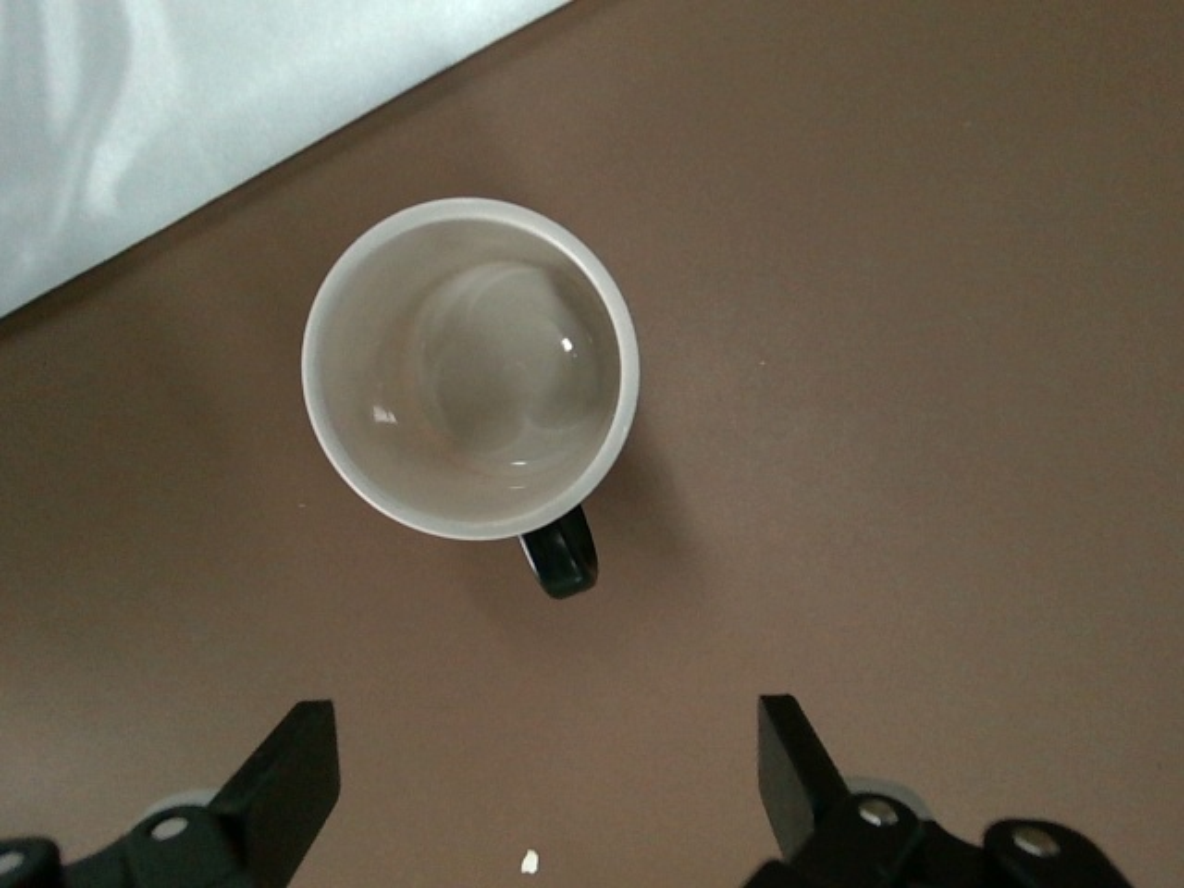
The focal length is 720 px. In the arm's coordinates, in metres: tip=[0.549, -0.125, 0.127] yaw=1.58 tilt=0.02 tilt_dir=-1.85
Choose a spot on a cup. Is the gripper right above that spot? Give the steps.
Cup: at (470, 370)
Going straight down, the gripper lands at: (566, 607)
Gap right in the picture ≈ -0.040 m
Gap up in the picture ≈ 0.076 m
Picture right, in the arm's axes = (cos(yaw), sin(yaw)) = (cos(1.58), sin(1.58)) = (-0.009, 1.000)
Picture up, in the arm's axes = (-sin(yaw), cos(yaw)) = (-1.000, -0.009)
Move = gap right · picture right + gap up · picture up = -0.040 · (-0.009, 1.000) + 0.076 · (-1.000, -0.009) = (-0.076, -0.041) m
Goal = tip + move = (0.549, -0.125) + (-0.076, -0.041) = (0.473, -0.166) m
Length of the move = √((-0.076)² + (-0.041)²) = 0.086 m
Lined up (within 0.02 m)? 0.086 ≥ 0.02, so no
